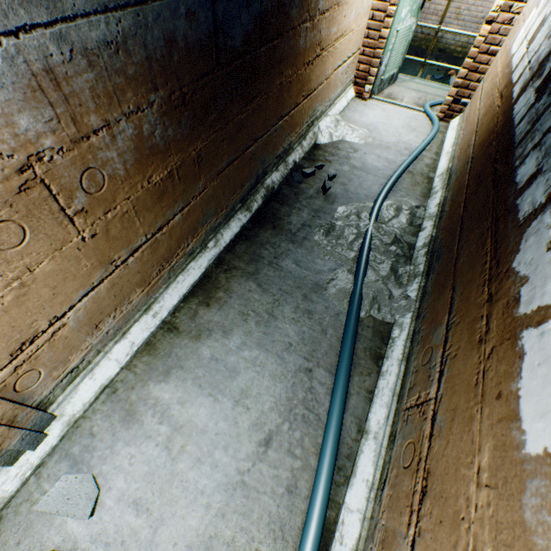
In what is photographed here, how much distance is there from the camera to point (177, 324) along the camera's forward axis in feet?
6.58

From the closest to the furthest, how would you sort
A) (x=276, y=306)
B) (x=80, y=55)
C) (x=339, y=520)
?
(x=80, y=55)
(x=339, y=520)
(x=276, y=306)

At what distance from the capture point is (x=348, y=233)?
256 cm

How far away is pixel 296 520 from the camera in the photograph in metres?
1.42

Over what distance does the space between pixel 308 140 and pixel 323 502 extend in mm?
3501

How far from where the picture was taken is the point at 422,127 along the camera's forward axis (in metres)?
4.04

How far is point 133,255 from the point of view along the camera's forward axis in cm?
159

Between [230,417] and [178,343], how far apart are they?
2.02 feet

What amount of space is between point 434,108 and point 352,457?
204 inches

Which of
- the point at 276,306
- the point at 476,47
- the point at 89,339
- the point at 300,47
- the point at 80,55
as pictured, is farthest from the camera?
the point at 476,47

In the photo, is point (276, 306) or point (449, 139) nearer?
point (276, 306)

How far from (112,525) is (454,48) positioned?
34.2 feet

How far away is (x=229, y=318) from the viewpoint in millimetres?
2057

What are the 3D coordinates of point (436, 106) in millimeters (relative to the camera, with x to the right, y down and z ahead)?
(2632, -2773, 4516)

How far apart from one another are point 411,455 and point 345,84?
4.65m

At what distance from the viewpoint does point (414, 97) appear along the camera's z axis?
4684 millimetres

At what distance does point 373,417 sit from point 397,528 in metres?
0.63

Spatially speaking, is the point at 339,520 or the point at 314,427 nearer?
the point at 339,520

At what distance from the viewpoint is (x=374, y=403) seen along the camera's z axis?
1.73m

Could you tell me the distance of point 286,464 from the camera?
5.10 ft

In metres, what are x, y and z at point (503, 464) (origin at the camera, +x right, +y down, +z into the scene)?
(0.60, 0.50, 0.73)

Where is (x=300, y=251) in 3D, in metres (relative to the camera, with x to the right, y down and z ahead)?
(0.23, -0.21, 2.49)
